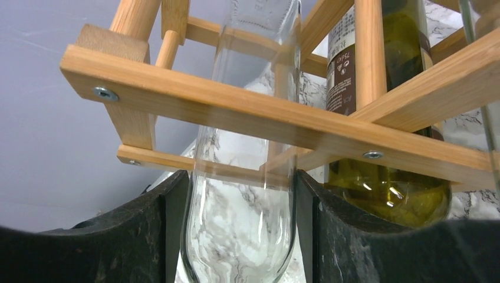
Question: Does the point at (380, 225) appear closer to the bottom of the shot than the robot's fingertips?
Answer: yes

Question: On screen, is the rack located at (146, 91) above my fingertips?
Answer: yes

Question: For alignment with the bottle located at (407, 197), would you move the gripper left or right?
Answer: right

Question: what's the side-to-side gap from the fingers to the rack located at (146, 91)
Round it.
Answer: 3 cm left

